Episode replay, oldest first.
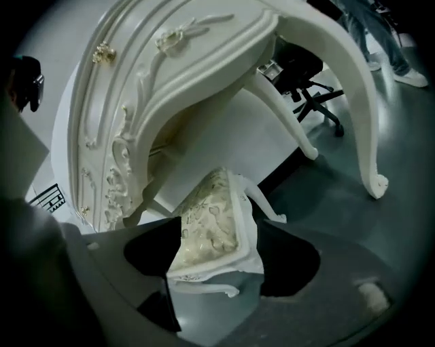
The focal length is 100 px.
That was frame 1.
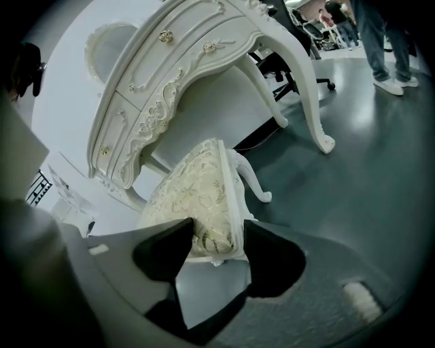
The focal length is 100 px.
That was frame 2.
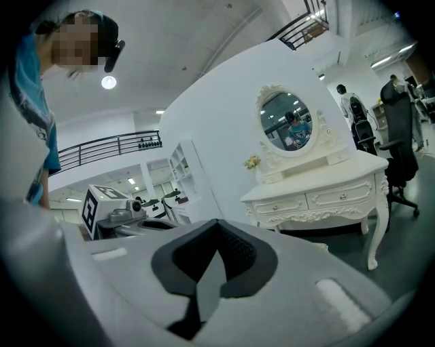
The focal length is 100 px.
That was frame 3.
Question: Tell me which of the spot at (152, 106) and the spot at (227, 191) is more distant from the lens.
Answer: The spot at (152, 106)

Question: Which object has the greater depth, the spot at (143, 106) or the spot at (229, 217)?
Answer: The spot at (143, 106)

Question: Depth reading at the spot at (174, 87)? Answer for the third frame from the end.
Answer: 2.9 inches

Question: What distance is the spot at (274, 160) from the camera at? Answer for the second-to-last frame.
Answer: 22.8 inches

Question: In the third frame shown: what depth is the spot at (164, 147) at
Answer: 121.9 inches

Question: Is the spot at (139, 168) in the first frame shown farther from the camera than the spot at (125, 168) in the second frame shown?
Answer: No

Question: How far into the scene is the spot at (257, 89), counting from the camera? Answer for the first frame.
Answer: 13.6 inches

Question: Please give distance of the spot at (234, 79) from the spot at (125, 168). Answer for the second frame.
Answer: 29.5 inches

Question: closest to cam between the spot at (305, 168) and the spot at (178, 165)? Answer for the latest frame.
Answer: The spot at (305, 168)

